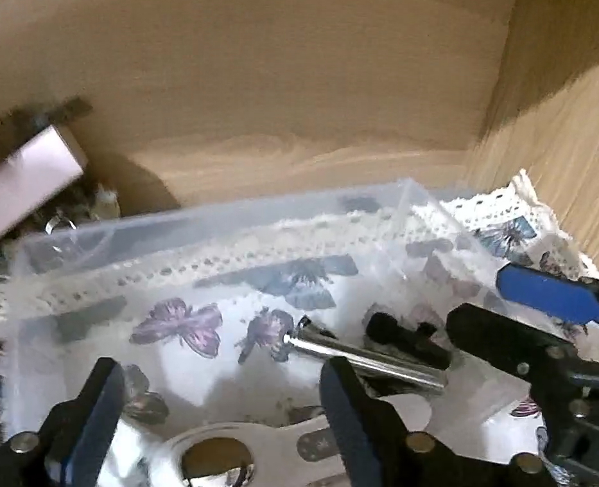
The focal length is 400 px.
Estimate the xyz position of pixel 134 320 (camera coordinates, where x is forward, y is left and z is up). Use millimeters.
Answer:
(227, 102, -48)

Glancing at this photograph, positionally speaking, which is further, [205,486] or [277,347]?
[277,347]

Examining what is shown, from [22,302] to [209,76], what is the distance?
0.209m

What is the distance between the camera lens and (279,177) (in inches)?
14.19

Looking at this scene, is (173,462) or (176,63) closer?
(173,462)

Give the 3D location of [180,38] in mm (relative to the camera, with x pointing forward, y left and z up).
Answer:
(244, 78, 147)

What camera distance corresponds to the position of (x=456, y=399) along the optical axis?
0.739ft

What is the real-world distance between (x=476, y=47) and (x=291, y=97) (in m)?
0.225

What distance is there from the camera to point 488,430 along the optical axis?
210mm

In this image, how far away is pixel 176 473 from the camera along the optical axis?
5.10 inches

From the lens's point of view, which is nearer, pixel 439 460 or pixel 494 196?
pixel 439 460

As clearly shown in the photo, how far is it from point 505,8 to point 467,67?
9.2 centimetres

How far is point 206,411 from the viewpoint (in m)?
0.191

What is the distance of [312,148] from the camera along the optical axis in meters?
0.357

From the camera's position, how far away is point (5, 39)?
181mm

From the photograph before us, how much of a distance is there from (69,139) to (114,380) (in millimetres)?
181

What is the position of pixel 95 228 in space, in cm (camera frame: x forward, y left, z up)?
(18.1, 10.2, 0.9)

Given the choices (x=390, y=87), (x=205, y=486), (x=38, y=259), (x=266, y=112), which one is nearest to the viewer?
(x=205, y=486)

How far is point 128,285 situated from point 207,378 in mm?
83

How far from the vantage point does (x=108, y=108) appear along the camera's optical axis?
251mm

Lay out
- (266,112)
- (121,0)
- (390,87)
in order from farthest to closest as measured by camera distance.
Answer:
(390,87)
(266,112)
(121,0)

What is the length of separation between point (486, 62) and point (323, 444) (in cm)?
41.3

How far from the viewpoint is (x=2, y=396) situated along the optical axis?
0.514 feet
